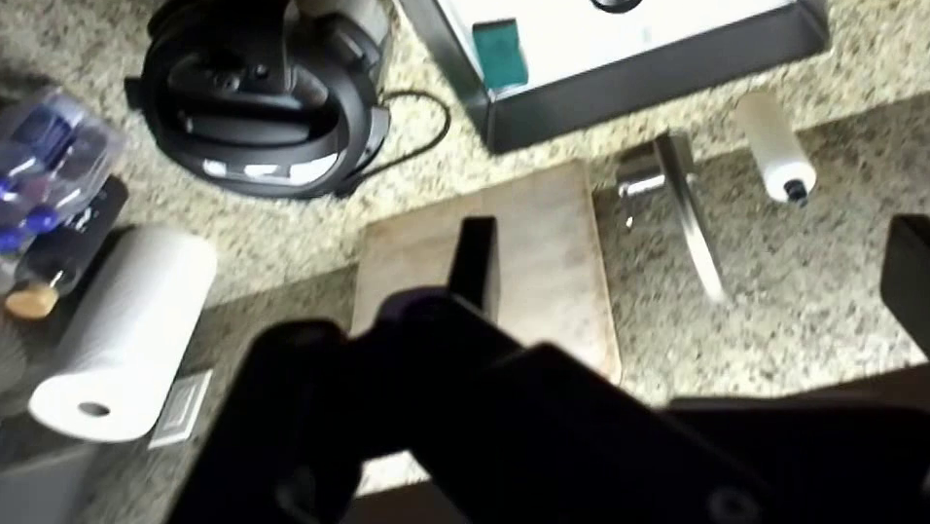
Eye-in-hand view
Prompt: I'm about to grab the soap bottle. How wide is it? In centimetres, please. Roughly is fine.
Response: Roughly 7 centimetres

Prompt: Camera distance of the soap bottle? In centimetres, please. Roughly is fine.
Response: Roughly 97 centimetres

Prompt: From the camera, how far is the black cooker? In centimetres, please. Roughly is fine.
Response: Roughly 69 centimetres

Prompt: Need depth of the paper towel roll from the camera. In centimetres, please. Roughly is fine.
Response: Roughly 100 centimetres

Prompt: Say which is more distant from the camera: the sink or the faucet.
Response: The sink

